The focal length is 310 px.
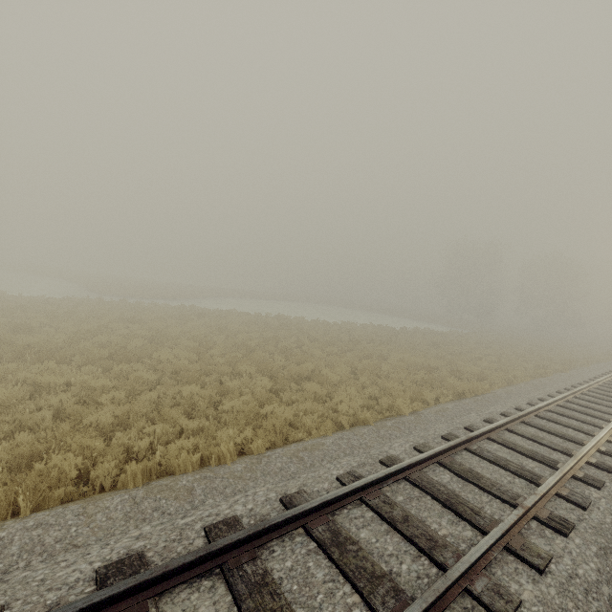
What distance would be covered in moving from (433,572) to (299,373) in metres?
7.85

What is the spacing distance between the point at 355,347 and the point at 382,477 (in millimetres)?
12860

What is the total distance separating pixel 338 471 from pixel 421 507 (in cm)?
134

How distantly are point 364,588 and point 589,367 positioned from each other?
25.2 meters

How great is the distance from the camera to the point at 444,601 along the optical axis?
10.3 ft

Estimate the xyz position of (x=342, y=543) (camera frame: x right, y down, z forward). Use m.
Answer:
(0.45, 2.87, 3.70)

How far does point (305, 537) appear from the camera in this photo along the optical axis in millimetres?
3785

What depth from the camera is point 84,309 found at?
61.8 ft

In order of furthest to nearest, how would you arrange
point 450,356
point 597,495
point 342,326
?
point 342,326, point 450,356, point 597,495

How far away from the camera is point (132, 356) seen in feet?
34.7

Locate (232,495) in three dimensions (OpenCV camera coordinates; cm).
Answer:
(-109, 282, 455)

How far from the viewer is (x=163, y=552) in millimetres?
3363

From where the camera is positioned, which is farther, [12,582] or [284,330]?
[284,330]

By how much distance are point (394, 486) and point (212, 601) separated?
3138 millimetres

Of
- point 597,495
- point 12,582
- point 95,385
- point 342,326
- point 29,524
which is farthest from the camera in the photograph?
point 342,326

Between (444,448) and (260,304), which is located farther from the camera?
(260,304)

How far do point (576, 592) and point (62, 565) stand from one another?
565cm

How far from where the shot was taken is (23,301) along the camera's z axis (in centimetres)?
1888

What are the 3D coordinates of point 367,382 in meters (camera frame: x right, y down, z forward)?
(2.30, 2.87, 11.41)

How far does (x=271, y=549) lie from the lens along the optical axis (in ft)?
11.7

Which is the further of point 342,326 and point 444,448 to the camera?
point 342,326
